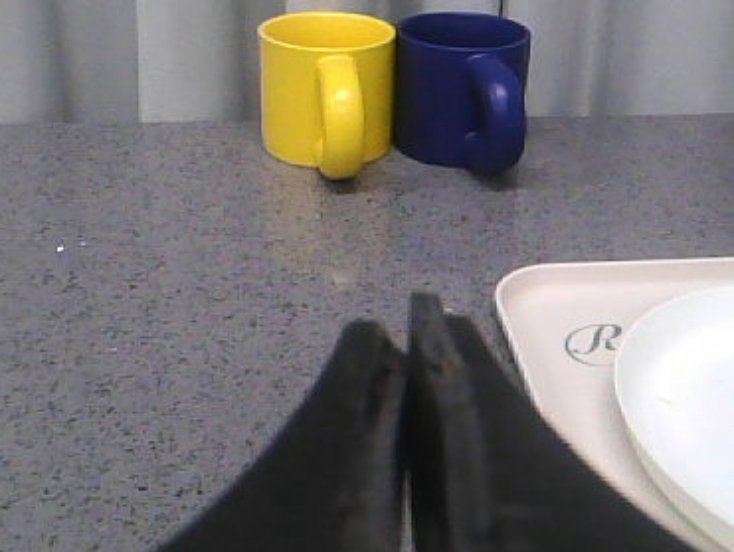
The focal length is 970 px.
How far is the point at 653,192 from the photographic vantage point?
1.953ft

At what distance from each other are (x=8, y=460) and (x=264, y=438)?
95mm

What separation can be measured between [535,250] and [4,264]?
279mm

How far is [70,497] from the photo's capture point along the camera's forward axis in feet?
1.21

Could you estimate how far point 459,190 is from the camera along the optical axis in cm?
59.3

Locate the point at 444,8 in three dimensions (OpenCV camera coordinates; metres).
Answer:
(0.054, -0.187, 0.664)

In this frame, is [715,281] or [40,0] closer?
[715,281]

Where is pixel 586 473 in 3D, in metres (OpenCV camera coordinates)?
(0.018, 0.016, 0.083)

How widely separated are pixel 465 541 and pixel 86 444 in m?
0.33

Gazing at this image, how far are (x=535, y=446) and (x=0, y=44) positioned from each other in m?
0.66

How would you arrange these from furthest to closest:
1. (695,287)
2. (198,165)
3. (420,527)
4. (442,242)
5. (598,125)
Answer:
(598,125), (198,165), (442,242), (695,287), (420,527)

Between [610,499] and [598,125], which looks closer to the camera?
[610,499]

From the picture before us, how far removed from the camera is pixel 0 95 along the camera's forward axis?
0.68m

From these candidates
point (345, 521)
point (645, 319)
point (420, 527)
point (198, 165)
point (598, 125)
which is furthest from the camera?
point (598, 125)

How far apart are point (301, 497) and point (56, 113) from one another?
67.0 cm

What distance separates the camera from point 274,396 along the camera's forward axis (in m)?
0.42

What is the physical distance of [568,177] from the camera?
0.61m

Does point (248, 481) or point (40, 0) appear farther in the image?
point (40, 0)

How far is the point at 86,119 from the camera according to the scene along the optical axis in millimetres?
713

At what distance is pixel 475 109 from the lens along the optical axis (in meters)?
0.59

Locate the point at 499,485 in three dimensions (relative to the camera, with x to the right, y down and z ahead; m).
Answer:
(0.011, 0.017, 0.081)

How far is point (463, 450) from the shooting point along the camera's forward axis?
89 millimetres

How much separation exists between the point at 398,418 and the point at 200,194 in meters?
0.50
